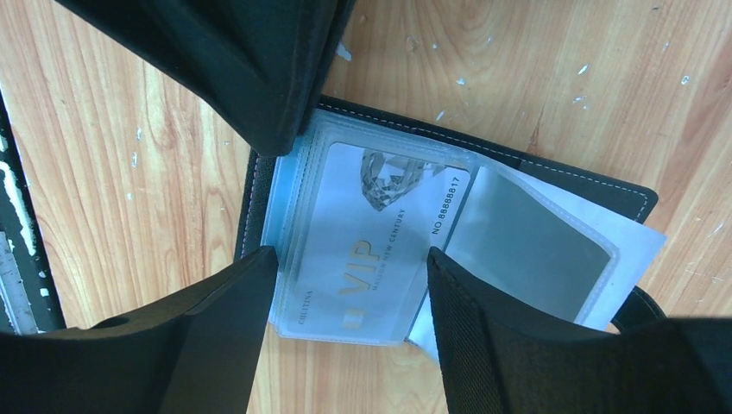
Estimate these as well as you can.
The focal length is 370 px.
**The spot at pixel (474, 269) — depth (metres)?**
0.146

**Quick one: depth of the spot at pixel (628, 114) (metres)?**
0.144

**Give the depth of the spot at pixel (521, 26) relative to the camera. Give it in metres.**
0.129

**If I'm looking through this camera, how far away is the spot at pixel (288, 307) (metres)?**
0.152

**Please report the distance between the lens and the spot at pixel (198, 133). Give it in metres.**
0.141

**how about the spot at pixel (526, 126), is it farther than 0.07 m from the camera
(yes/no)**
Yes

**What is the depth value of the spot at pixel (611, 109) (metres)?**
0.142

